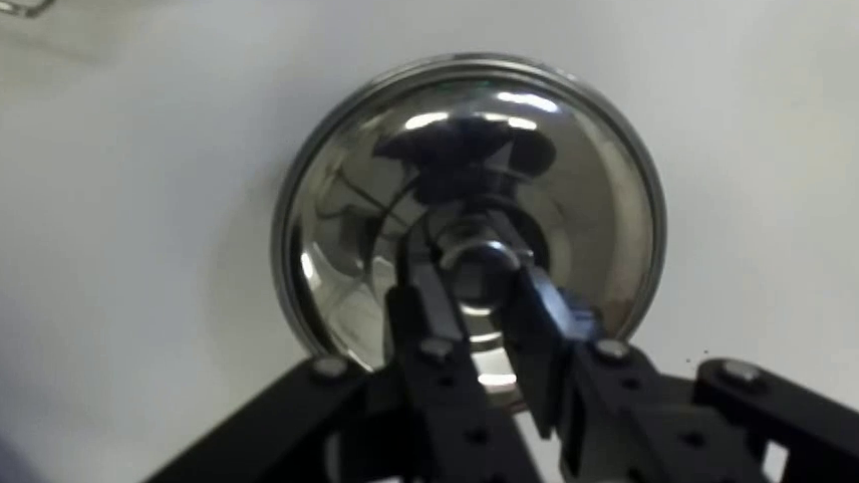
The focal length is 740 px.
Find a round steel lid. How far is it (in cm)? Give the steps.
Pixel: (473, 130)
Edge pixels: (274, 228), (658, 182)
Size in pixels = sqrt((658 - 274)^2 + (228 - 182)^2) = 387 px
Actual size: about 9.8 cm
Depth = focal length * actual size / size in pixels = 740 * 9.8 / 387 = 18.7 cm
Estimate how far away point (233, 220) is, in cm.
20.4
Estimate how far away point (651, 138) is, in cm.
20.6
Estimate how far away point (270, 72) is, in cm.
19.0
